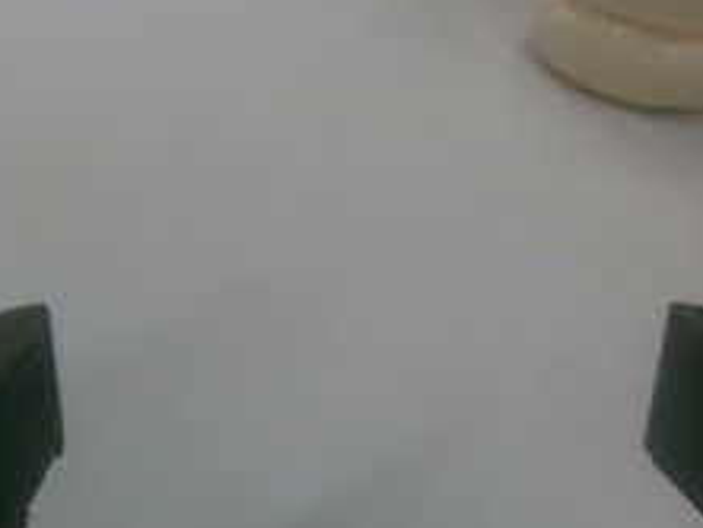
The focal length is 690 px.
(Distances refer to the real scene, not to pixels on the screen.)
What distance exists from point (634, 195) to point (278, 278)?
13.2cm

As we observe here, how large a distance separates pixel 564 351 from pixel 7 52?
246 millimetres

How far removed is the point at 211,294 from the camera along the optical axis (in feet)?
0.638

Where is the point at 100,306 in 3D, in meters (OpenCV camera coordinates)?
(-0.070, 0.012, 0.186)

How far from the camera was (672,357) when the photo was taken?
3.66 inches

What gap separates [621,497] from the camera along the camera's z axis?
0.165m

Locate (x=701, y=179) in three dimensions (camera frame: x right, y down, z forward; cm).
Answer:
(12.5, -3.0, 26.3)

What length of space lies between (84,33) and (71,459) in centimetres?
21.3

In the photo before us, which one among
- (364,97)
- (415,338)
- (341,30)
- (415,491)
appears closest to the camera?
(415,491)

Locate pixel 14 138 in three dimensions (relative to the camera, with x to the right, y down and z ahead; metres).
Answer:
(-0.121, -0.045, 0.237)

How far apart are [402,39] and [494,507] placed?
0.225 metres

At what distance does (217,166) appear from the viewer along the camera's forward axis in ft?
0.781

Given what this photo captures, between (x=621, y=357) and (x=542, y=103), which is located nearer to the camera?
(x=621, y=357)

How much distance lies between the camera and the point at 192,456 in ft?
0.515

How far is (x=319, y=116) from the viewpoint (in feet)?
0.879

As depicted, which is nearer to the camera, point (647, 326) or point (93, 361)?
point (93, 361)

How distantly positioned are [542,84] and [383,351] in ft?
0.551

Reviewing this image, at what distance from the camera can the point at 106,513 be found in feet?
0.474

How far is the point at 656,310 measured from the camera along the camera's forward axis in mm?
212

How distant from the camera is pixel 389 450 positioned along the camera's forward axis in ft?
0.543

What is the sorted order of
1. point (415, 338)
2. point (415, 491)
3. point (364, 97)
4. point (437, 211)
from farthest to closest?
point (364, 97) > point (437, 211) > point (415, 338) > point (415, 491)

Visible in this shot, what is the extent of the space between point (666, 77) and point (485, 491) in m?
0.193
